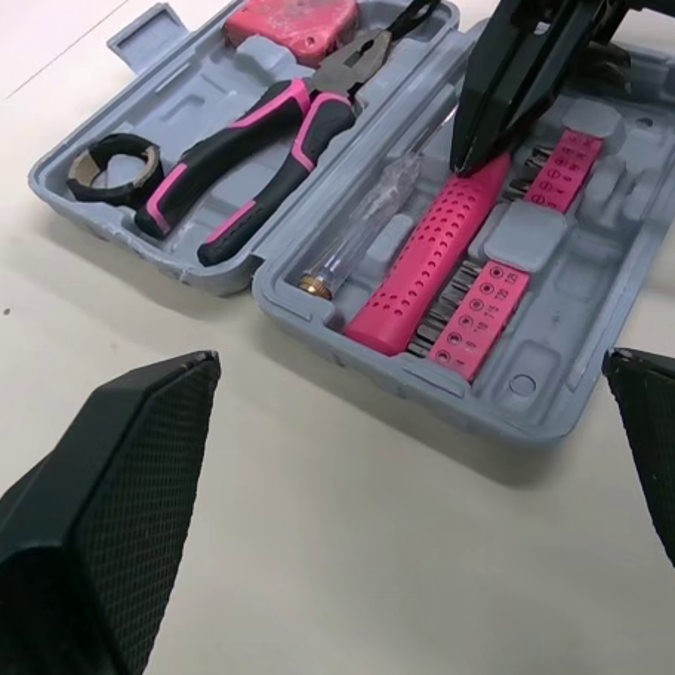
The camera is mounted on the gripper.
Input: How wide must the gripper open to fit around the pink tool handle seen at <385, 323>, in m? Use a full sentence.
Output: In reality, the pink tool handle seen at <385, 323> is 0.019 metres wide.
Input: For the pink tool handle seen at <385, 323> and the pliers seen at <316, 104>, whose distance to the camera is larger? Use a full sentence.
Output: Of the pink tool handle seen at <385, 323> and the pliers seen at <316, 104>, the one sitting further away is the pliers.
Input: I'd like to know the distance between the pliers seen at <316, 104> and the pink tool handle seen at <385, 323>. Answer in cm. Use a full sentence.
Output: The 3D distance between the pliers seen at <316, 104> and the pink tool handle seen at <385, 323> comes to 12.3 centimetres.
